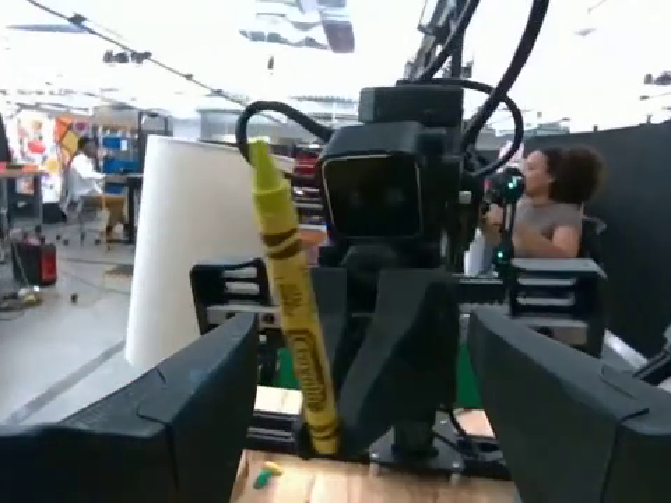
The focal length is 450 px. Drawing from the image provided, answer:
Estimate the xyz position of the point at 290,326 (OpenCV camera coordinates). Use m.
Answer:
(-0.011, 0.019, 0.113)

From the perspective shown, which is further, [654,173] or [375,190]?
[654,173]

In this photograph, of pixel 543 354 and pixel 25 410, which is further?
pixel 25 410

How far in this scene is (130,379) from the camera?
2.604 meters

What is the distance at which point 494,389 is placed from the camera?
93 millimetres

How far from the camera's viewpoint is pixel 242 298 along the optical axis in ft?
0.776

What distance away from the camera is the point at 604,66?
4277 mm

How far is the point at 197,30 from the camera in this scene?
16.395 feet

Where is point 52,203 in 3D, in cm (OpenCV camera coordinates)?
(-334.6, -56.9, 524.9)

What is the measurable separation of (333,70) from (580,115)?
2622mm

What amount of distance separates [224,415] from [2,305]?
168.97 inches

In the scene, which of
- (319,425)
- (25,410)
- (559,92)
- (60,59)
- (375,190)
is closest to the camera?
(319,425)

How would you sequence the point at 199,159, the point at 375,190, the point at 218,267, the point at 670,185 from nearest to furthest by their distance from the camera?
the point at 375,190, the point at 218,267, the point at 199,159, the point at 670,185

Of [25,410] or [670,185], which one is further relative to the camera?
[670,185]

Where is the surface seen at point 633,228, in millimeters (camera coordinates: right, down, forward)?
(2140, -165, 3262)

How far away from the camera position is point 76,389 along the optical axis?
243.4 centimetres

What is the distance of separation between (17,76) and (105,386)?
14.038ft

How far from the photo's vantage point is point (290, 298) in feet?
0.356

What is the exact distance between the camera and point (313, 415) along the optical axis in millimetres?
127

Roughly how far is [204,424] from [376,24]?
16.887 ft

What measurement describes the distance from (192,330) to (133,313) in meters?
0.077

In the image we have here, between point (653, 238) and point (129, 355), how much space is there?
11.570 feet

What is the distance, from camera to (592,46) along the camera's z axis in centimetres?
429.8
